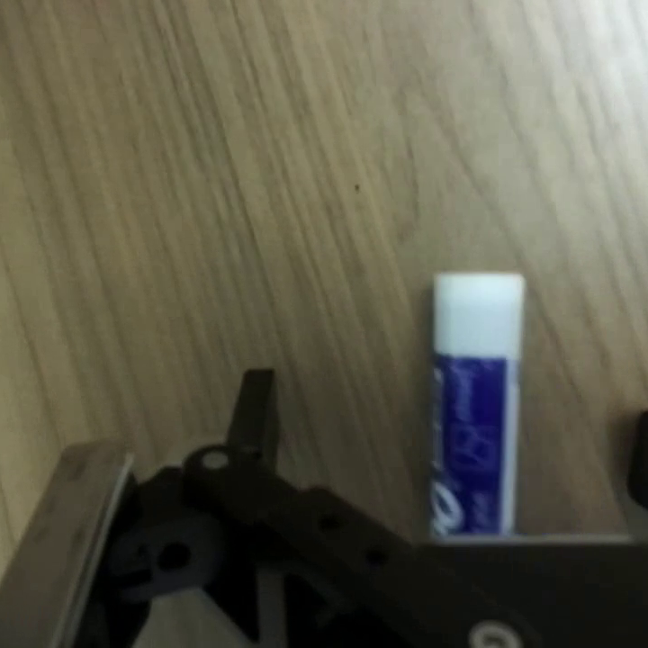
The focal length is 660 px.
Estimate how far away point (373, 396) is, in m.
0.161
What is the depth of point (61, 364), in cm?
18.2
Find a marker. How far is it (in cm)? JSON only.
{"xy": [474, 414], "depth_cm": 14.6}
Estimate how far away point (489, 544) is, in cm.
9.7
